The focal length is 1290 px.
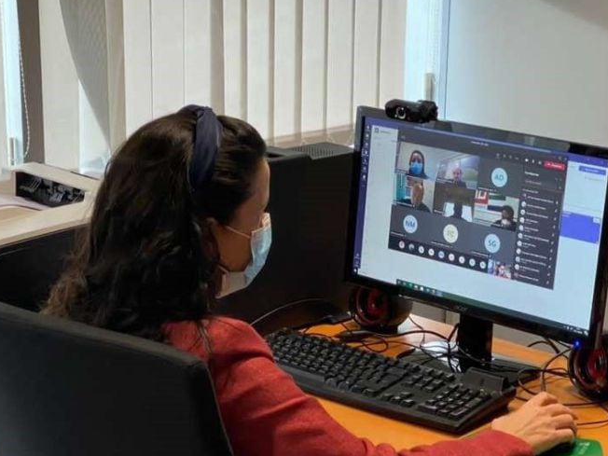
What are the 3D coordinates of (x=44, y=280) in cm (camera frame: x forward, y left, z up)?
(239, 48, -10)

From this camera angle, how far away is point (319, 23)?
3857mm

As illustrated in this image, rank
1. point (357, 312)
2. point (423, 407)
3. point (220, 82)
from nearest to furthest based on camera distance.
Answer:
point (423, 407) < point (357, 312) < point (220, 82)

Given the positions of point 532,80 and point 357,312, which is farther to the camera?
point 532,80

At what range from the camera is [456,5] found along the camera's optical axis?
419 cm

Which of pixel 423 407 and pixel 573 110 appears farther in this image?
pixel 573 110

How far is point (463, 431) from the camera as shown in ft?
6.61

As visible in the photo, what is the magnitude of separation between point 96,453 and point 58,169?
4.45 ft

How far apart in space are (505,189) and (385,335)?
0.46 m

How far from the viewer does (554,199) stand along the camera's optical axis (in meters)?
2.08

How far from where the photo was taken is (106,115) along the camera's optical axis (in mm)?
3438

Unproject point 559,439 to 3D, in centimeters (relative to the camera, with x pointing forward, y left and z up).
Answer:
(194, -38, -32)

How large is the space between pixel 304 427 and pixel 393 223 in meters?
0.77

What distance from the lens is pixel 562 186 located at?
207 centimetres

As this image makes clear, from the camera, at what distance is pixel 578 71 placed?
12.7ft

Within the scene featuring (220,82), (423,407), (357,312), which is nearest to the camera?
(423,407)

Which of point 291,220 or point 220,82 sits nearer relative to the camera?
point 291,220

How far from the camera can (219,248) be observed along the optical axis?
66.8 inches

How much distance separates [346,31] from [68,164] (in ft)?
3.35

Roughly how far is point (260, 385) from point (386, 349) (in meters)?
0.82

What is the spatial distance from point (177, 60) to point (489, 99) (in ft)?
3.68

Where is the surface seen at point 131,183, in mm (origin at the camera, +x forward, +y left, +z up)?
(1633, 216, 56)

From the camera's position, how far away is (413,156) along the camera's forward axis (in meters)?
2.27
